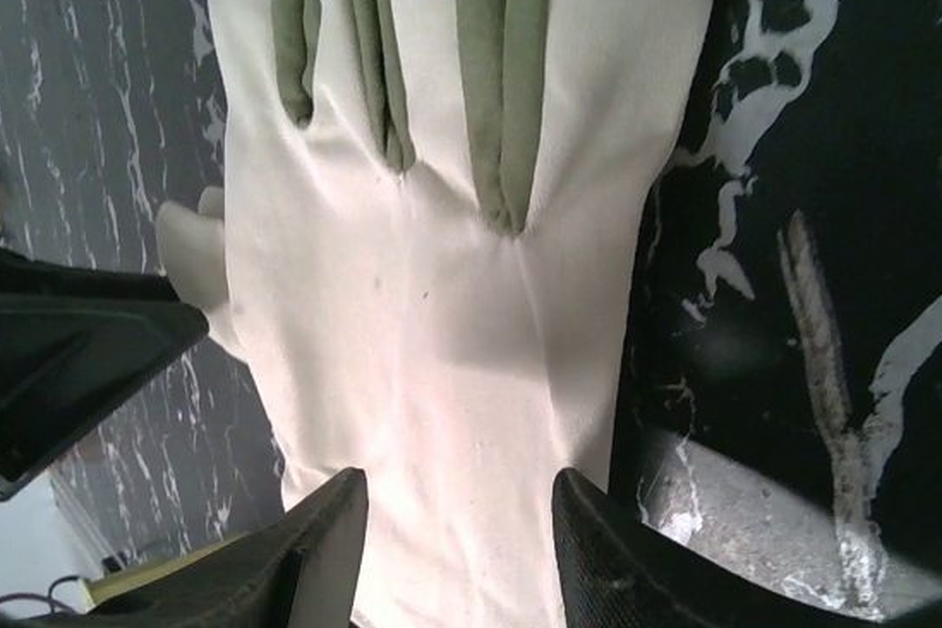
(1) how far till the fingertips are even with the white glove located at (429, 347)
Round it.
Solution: Around 0.04 meters
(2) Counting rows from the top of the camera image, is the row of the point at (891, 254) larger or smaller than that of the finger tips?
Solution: Smaller
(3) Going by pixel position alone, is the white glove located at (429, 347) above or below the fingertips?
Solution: Above
